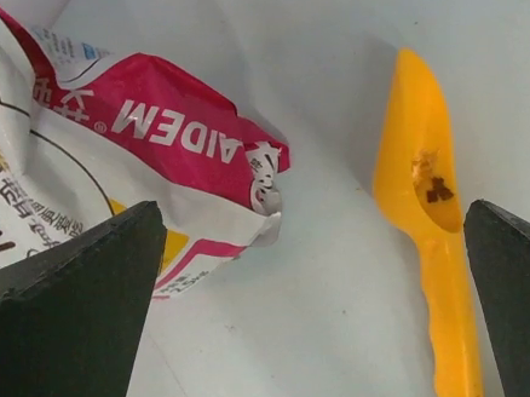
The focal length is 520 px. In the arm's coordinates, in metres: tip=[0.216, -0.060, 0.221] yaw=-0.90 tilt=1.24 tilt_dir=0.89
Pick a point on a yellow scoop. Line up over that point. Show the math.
Yellow scoop: pixel (415, 182)
Spot straight below the gripper: (494, 266)
Offset right in the picture ≈ -0.028 m
Offset up in the picture ≈ 0.045 m
Picture right, in the arm's axes = (cos(yaw), sin(yaw)) = (cos(-0.90), sin(-0.90)) = (0.622, -0.783)
Picture up, in the arm's axes = (-sin(yaw), cos(yaw)) = (0.783, 0.622)
Move = offset right · picture right + offset up · picture up = -0.028 · (0.622, -0.783) + 0.045 · (0.783, 0.622) = (0.018, 0.050) m
New position = tip + move = (0.216, -0.060) + (0.018, 0.050) = (0.234, -0.010) m
Distance to move = √(0.018² + 0.050²) = 0.053 m
Lined up before the move (within 0.02 m)? 0.053 ≥ 0.02, so no
